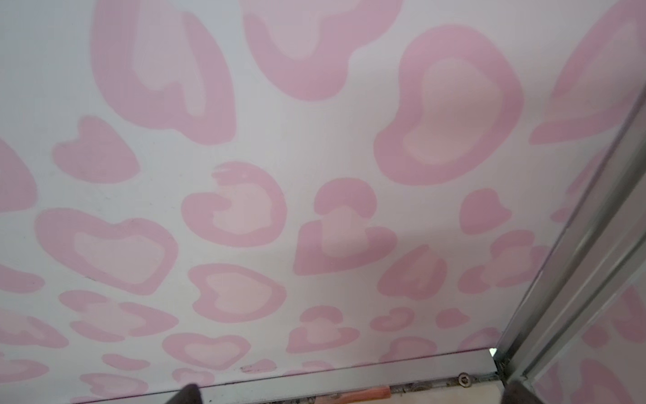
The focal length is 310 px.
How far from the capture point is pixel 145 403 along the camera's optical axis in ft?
1.05

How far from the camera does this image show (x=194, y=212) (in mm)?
176

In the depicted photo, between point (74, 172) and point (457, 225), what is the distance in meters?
0.21

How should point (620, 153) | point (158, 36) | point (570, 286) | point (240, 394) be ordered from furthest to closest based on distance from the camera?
1. point (240, 394)
2. point (570, 286)
3. point (620, 153)
4. point (158, 36)

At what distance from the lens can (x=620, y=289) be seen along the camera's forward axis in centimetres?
18.2

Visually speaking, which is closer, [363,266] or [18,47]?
[18,47]

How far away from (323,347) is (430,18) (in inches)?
10.20

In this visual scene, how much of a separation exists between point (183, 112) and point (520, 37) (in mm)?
142

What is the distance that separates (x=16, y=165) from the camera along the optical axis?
0.512ft

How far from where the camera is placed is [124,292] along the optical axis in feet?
0.72

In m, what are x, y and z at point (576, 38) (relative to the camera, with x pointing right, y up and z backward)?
(0.103, 0.062, -0.119)

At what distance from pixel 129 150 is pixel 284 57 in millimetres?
85

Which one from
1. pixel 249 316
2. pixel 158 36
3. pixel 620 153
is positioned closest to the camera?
pixel 158 36

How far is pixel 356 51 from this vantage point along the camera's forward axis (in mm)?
124

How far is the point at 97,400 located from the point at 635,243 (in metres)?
0.49

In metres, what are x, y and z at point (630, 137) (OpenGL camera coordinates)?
(0.154, 0.030, -0.141)

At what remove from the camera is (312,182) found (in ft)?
0.54

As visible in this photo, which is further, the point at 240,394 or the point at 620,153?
the point at 240,394

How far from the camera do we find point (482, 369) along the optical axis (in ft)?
0.94

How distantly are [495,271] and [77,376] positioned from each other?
38.7 cm

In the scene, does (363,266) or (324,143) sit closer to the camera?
(324,143)

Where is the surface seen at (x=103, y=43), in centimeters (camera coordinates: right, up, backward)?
(-8.0, 5.4, -12.4)

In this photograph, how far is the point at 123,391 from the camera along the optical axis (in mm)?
328
